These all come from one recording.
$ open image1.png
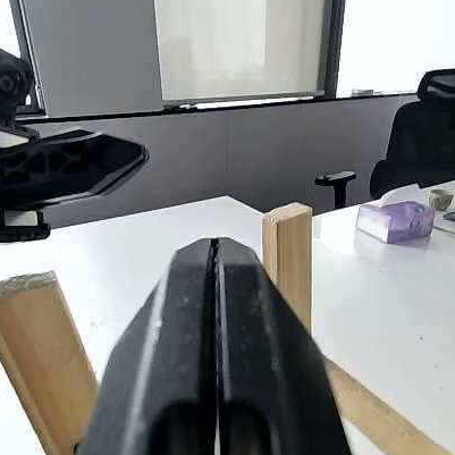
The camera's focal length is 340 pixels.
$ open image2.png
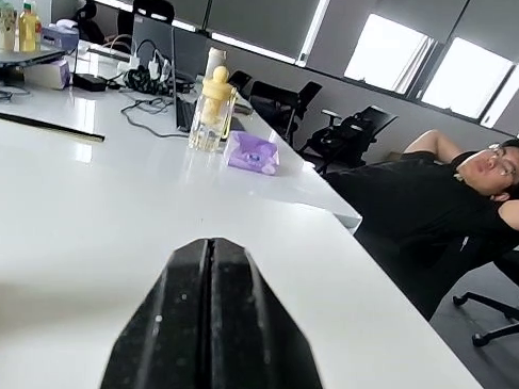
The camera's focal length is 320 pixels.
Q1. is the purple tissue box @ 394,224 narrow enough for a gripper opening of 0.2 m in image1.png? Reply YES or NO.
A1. YES

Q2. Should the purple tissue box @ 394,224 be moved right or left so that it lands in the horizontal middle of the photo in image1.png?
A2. left

